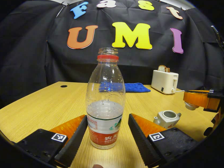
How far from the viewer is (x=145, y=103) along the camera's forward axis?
36.5 centimetres

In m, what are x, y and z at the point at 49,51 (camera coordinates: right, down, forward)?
(-0.629, -0.373, 0.635)

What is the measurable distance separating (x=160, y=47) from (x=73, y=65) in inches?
31.30

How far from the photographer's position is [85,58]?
2.149 feet

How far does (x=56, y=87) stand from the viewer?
536 mm

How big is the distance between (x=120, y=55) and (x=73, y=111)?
539 mm

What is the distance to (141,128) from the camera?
0.097m

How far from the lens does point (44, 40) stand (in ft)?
1.814

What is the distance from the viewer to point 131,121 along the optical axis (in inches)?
5.02

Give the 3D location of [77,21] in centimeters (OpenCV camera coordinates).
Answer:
(-34.7, -71.3, 59.0)

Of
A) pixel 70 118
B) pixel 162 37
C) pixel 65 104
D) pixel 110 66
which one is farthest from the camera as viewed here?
pixel 162 37

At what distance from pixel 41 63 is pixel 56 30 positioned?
16.77 inches

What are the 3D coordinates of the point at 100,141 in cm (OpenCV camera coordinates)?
(-1.9, 11.7, 11.9)

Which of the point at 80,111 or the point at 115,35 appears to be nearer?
the point at 80,111

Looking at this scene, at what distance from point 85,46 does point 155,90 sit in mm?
692

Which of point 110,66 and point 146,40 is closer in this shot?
point 110,66

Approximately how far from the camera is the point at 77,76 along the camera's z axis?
699 millimetres

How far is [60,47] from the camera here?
63.6 centimetres

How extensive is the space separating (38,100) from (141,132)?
442mm

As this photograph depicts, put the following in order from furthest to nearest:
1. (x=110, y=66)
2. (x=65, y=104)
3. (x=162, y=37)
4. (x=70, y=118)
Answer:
(x=162, y=37)
(x=65, y=104)
(x=70, y=118)
(x=110, y=66)

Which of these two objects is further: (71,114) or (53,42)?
(53,42)

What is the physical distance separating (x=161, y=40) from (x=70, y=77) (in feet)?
3.034

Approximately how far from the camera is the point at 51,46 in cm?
62.2
